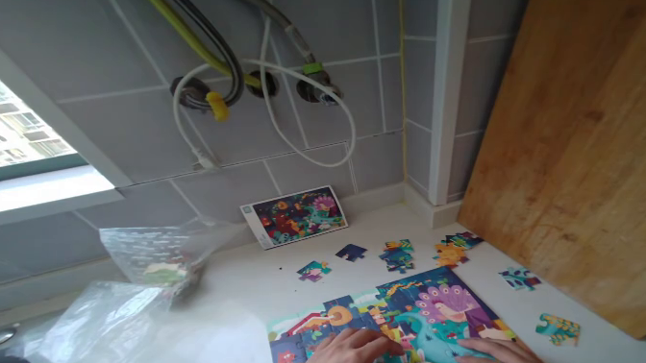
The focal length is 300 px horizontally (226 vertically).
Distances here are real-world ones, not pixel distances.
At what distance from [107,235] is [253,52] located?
0.378 metres

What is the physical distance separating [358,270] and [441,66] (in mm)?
414

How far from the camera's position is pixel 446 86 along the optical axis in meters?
0.424

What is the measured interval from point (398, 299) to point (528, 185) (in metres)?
0.295

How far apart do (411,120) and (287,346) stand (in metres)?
0.524

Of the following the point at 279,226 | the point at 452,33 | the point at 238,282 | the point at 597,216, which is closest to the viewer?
the point at 597,216

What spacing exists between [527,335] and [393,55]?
1.878 ft

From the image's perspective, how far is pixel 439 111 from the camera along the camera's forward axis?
1.474ft

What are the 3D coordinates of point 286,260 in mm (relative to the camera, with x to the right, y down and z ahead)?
(-68, 202, 560)

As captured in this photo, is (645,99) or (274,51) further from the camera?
(274,51)

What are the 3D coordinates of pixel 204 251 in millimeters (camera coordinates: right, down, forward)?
(-215, 175, 571)

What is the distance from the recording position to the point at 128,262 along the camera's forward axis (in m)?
0.455

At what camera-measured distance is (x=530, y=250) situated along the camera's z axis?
1.331 ft

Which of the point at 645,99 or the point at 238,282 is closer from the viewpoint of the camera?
the point at 645,99

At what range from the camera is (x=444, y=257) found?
1.565 feet

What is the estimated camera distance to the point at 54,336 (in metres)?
0.400

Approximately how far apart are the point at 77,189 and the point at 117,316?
26.0cm

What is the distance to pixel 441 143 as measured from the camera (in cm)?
47.8

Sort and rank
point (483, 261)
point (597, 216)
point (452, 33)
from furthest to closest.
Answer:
point (483, 261) → point (452, 33) → point (597, 216)

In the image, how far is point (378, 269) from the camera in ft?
1.587

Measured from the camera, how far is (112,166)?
50.9 cm

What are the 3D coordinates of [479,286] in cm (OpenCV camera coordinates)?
(24.3, 21.3, 39.8)
